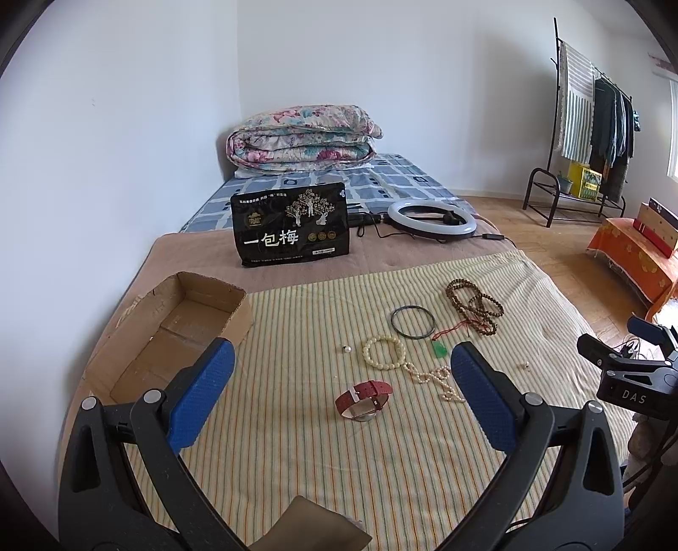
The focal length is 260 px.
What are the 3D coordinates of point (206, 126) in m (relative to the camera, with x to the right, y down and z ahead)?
(-0.577, -0.609, 0.905)

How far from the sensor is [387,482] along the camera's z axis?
20.2cm

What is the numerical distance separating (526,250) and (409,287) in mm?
1203

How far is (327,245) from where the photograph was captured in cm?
53.8

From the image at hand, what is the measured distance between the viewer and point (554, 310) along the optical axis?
15.18 inches

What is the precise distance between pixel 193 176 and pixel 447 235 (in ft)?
2.913

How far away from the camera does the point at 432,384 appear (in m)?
0.303

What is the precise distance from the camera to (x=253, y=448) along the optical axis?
0.234m

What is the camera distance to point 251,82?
126.6 cm

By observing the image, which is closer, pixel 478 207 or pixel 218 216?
pixel 218 216

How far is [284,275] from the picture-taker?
19.86 inches

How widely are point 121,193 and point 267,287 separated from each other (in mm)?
437

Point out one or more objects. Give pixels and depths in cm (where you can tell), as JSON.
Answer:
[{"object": "tiny pearl", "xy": [347, 349], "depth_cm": 35.2}, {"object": "striped cloth", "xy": [296, 445], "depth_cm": 24.2}, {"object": "red watch", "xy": [363, 399]}, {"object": "cardboard box", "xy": [178, 322], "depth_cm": 37.2}, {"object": "green pendant", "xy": [438, 350], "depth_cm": 34.4}, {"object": "cream bead bracelet", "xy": [383, 353]}]

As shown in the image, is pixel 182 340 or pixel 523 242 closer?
pixel 182 340

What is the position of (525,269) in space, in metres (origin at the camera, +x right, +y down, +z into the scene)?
(0.432, 0.005, 0.497)

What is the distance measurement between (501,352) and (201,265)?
2.019 ft

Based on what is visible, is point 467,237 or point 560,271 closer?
point 467,237

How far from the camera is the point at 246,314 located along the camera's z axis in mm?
363
